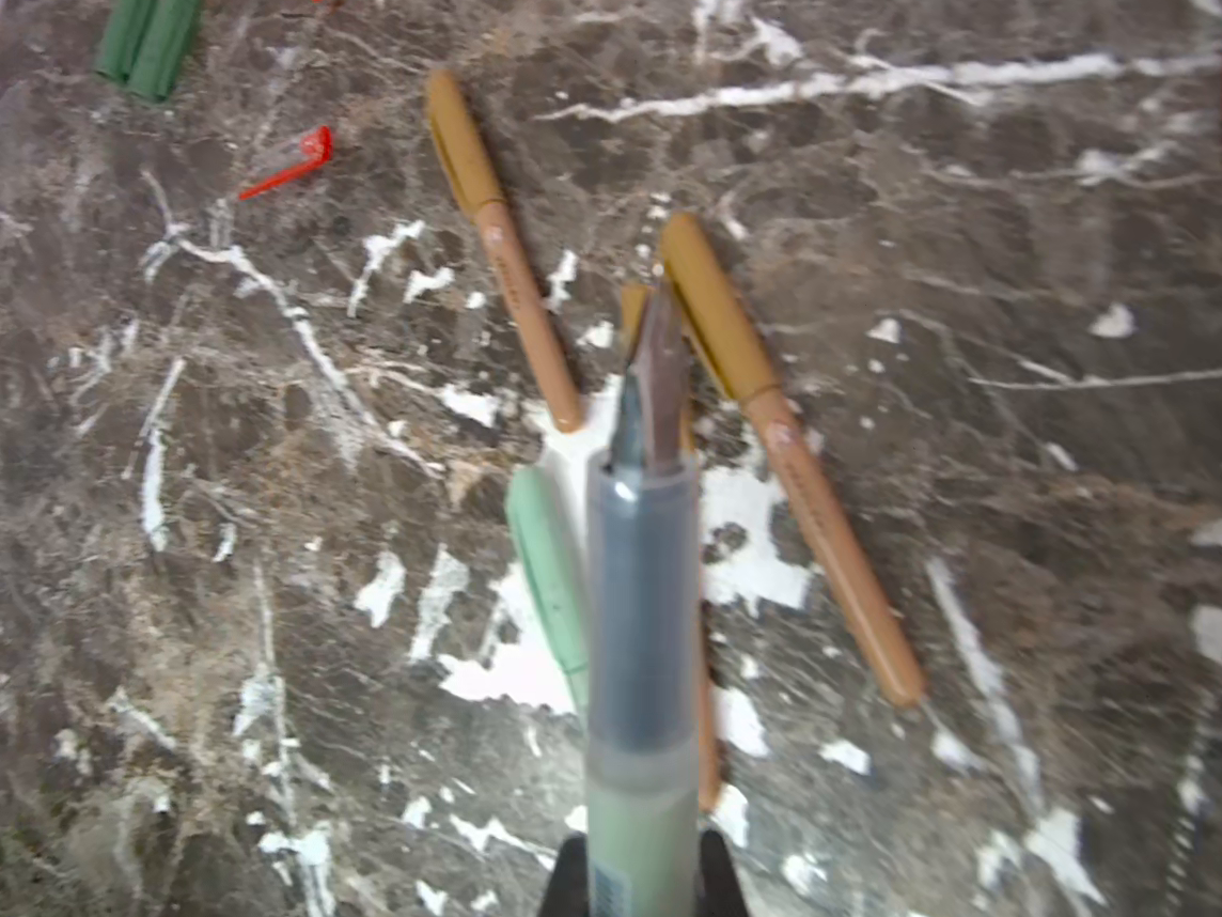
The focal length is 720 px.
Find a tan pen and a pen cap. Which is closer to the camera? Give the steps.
Tan pen: at (457, 142), depth ≈ 25.2 cm
Pen cap: at (720, 325), depth ≈ 20.3 cm
Depths: 20.3 < 25.2
Closer to the camera: pen cap
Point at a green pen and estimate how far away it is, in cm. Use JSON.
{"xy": [535, 516], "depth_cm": 21.8}
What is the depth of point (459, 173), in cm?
25.0
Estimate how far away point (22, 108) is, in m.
0.399
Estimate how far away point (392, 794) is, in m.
0.236
